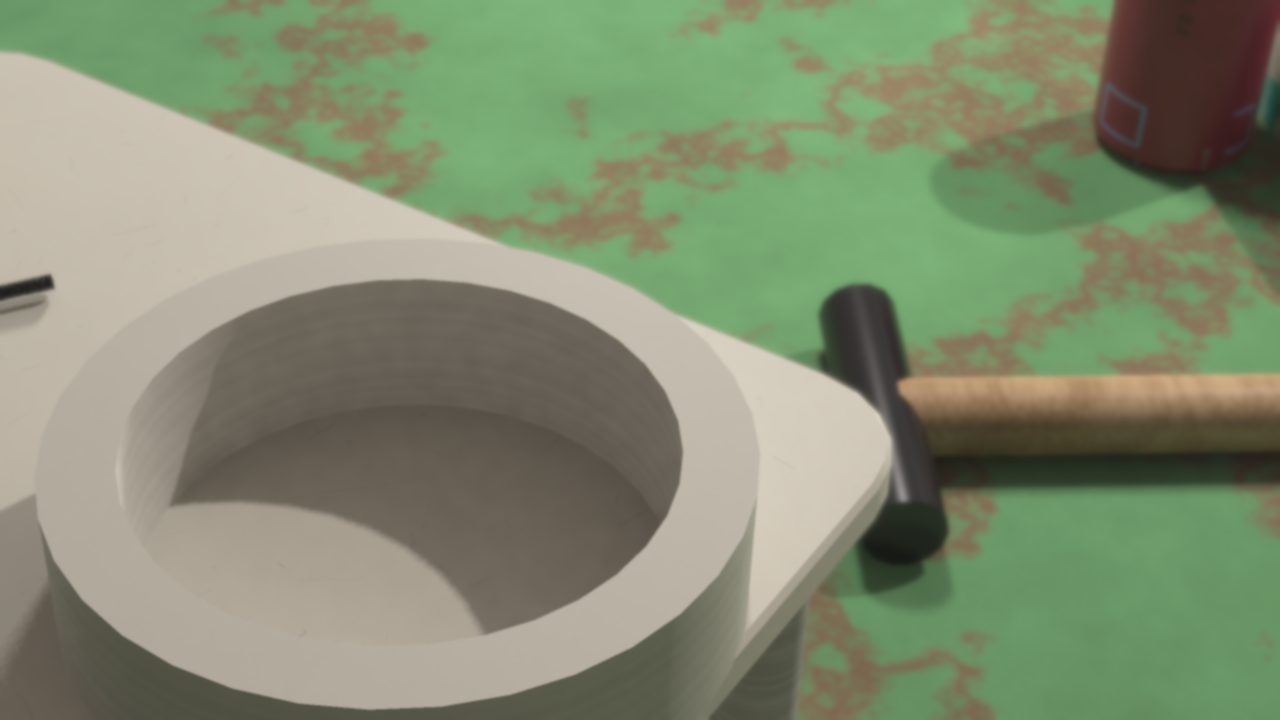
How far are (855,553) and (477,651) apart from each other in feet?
1.420

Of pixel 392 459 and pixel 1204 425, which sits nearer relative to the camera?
pixel 392 459

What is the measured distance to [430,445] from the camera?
0.345 metres

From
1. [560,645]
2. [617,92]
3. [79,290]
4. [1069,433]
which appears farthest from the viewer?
[617,92]

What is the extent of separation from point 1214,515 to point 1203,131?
0.194 m

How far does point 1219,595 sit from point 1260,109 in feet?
0.940

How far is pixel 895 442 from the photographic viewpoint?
703 millimetres

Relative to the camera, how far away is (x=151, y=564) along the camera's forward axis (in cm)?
28.8

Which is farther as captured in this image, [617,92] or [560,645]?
[617,92]

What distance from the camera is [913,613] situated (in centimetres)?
68.1

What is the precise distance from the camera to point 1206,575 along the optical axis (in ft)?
2.293

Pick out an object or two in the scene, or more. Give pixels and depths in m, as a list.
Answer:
- hammer (1017, 416): 0.723 m

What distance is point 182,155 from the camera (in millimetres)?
405

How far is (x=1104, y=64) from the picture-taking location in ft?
2.867

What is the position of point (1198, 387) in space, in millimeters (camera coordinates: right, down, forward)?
(179, 9, 731)

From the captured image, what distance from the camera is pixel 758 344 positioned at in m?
0.783

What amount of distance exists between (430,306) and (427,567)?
41 mm

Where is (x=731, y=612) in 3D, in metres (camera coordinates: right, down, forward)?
(0.012, 0.033, 0.302)
